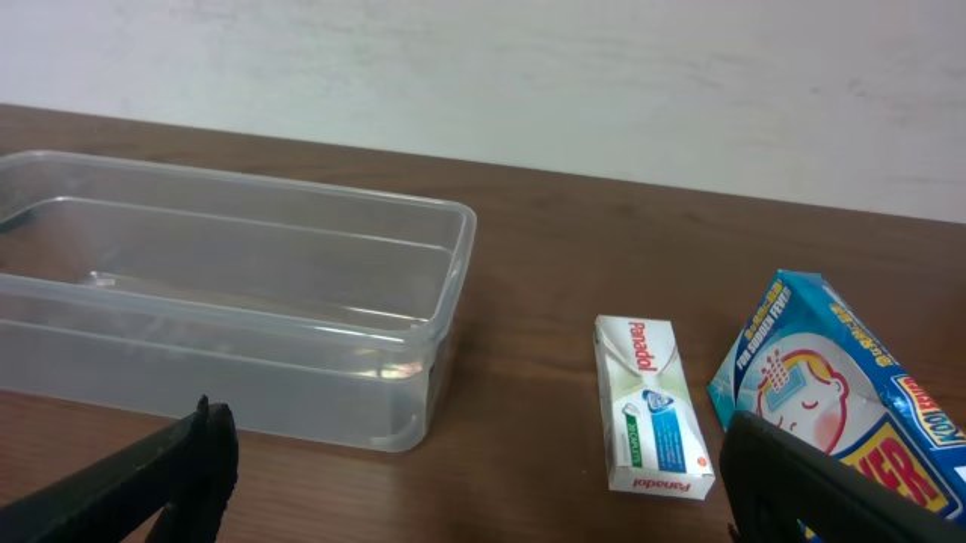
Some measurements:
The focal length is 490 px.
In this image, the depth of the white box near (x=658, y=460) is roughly 255 millimeters.
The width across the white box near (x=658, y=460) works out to 50 millimeters.
